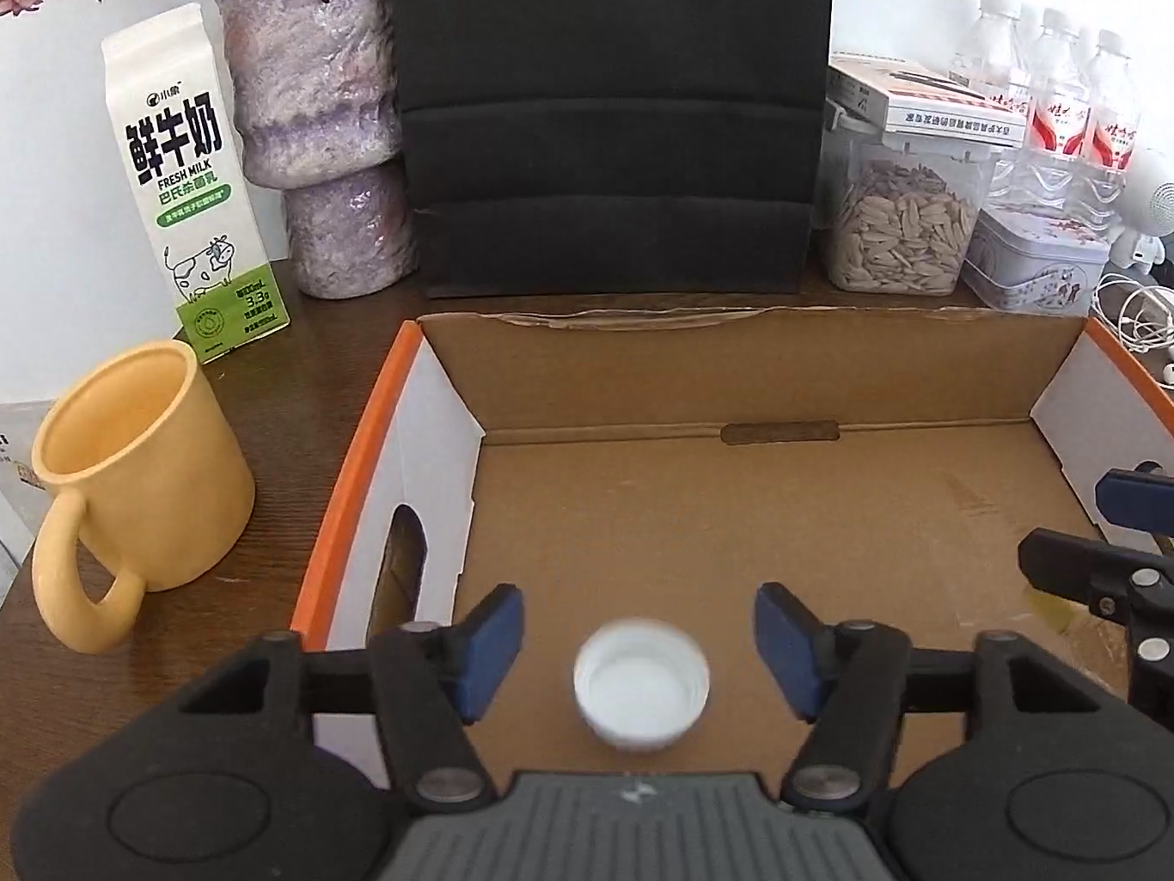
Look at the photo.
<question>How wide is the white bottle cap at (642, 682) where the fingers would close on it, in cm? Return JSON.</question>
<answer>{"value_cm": 4.3}</answer>
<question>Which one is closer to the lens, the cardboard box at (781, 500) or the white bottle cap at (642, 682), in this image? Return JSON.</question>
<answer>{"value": "white bottle cap"}</answer>
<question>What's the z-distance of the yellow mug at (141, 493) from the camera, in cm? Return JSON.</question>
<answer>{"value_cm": 19.6}</answer>
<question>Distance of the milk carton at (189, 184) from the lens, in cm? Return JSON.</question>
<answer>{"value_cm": 29.2}</answer>
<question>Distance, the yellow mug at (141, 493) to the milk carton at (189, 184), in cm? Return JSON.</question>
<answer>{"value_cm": 21.1}</answer>
